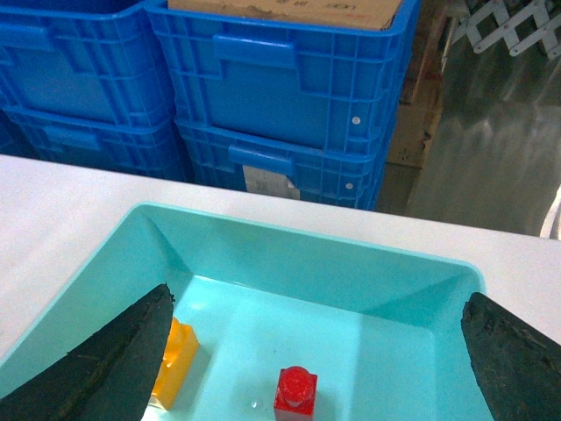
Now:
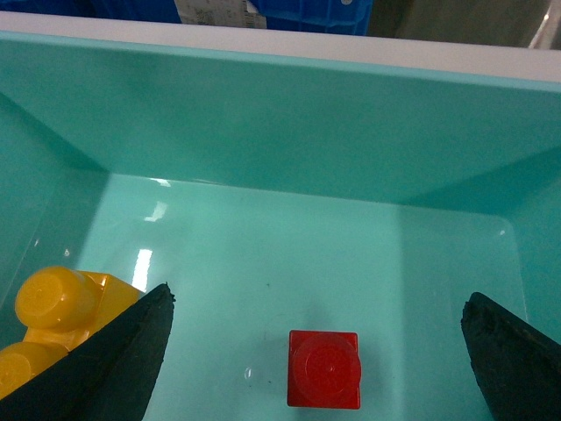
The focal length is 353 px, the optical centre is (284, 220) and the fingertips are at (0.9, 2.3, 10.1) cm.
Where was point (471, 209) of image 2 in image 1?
[406, 321]
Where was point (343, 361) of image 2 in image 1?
[304, 379]
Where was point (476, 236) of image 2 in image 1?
[409, 338]
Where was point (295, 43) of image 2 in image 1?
[311, 214]
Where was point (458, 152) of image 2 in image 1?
[389, 283]
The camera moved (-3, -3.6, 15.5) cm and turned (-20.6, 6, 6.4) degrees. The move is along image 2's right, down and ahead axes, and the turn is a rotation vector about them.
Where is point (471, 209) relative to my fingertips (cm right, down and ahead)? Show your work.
Match in image 1: (406, 321)
Lens distortion: small
Without the rotation = (406, 321) rotated by (20.6, -6, -6.4) degrees = (366, 179)
Parallax in x = 366 − 471 = -105 px
Pixels from centre = 366 − 284 = 82 px
Depth = (focal length × move right − pixels from centre × move ahead) / parallax = (353 × (-3) − 82 × 15.5) / (-105) = (-1059 − 1271) / (-105) = -2330 / (-105) = 22.2 cm
Right of the camera = (x − centre x) × depth / focal length = (471 − 284) × 22.2 / 353 = 11.8 cm
Down from the camera = (y − centre y) × depth / focal length = (209 − 220) × 22.2 / 353 = -0.7 cm
Offset = (right, down, depth) − fingertips = (11.8, -0.7, 22.2) − (0.9, 2.3, 10.1) = (10.9, -3.0, 12.1) cm
Between the fingers? no
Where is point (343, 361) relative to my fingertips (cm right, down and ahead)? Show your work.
Match in image 1: (304, 379)
Lens distortion: small
Without the rotation = (304, 379) rotated by (20.6, -6, -6.4) degrees = (276, 242)
Parallax in y = 242 − 361 = -119 px
Pixels from centre = 242 − 220 = 22 px
Depth = (focal length × move down − pixels from centre × move ahead) / parallax = (353 × (-3.6) − 22 × 15.5) / (-119) = (-1270.8 − 341) / (-119) = -1611.8 / (-119) = 13.5 cm
Right of the camera = (x − centre x) × depth / focal length = (343 − 284) × 13.5 / 353 = 2.3 cm
Down from the camera = (y − centre y) × depth / focal length = (361 − 220) × 13.5 / 353 = 5.4 cm
Offset = (right, down, depth) − fingertips = (2.3, 5.4, 13.5) − (0.9, 2.3, 10.1) = (1.4, 3.1, 3.4) cm
Between the fingers? no
